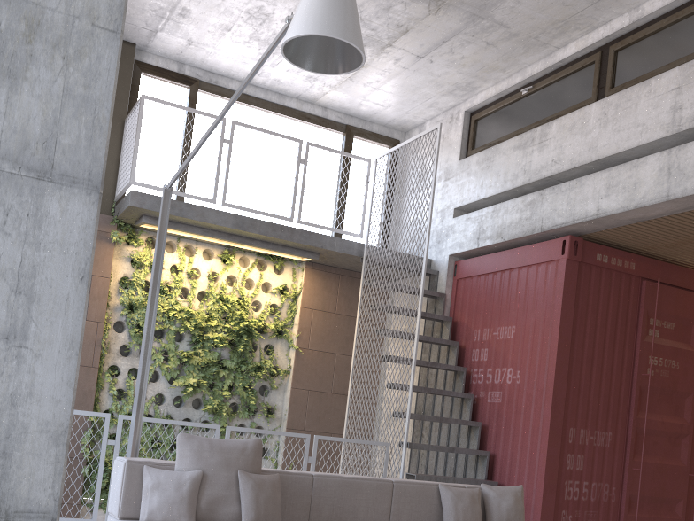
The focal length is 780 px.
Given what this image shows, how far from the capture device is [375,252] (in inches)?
364

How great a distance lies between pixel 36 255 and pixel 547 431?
6389 mm

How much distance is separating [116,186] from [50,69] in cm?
737

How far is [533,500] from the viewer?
726 cm

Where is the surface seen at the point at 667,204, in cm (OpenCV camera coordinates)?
(265, -45, 661)

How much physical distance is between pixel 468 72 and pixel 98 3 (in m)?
7.55

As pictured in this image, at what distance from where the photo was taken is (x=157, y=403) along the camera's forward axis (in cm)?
900

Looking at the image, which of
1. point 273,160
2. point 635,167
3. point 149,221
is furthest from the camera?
point 273,160

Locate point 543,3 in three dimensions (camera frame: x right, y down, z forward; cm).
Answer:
(178, -229, 751)

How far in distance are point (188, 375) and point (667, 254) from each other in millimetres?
5387

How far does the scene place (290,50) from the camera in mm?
4224

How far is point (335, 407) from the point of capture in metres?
9.64

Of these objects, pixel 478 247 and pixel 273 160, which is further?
pixel 273 160

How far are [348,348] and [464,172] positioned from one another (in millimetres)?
2560

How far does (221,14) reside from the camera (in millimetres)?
8341

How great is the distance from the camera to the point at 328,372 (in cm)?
965

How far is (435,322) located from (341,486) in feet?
14.3

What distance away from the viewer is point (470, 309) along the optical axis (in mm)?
8856

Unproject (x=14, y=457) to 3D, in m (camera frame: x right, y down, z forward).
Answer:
(-0.70, 0.41, 1.58)

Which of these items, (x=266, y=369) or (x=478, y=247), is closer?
(x=478, y=247)

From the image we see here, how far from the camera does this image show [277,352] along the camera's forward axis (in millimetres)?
9575

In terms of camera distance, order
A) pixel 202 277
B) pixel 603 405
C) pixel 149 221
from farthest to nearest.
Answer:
pixel 202 277
pixel 149 221
pixel 603 405

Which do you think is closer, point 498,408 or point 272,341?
point 498,408
